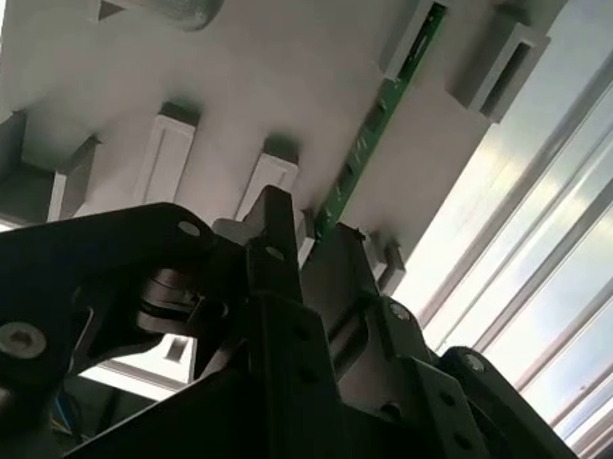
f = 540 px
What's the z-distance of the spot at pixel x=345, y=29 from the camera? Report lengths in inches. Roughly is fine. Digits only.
9

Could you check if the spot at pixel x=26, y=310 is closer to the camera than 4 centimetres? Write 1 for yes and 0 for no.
0

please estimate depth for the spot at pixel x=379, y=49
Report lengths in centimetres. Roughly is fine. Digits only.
23

